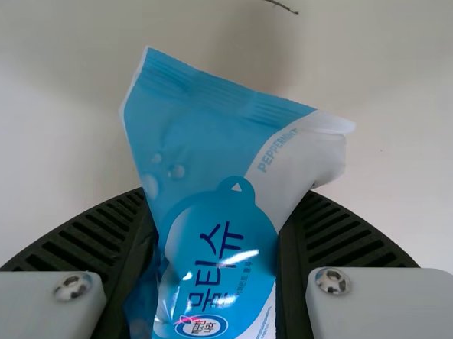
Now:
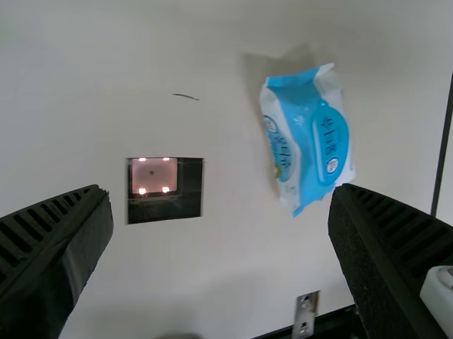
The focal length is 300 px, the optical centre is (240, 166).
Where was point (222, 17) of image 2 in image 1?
out of view
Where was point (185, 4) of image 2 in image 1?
out of view
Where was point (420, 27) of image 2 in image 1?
out of view
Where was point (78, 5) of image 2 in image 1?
out of view
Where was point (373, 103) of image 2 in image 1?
out of view
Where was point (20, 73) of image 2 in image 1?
out of view
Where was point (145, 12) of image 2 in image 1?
out of view
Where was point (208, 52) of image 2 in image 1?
out of view
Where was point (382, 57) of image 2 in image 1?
out of view
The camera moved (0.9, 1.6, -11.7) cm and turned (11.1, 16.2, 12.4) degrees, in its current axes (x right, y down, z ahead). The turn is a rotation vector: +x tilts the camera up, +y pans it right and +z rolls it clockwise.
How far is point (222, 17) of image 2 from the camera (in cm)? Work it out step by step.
In image 1: out of view, so can't triangulate
Depth by eye ≈ 27.5 cm
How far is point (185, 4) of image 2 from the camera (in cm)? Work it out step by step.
In image 1: out of view, so can't triangulate
Depth by eye ≈ 25.9 cm
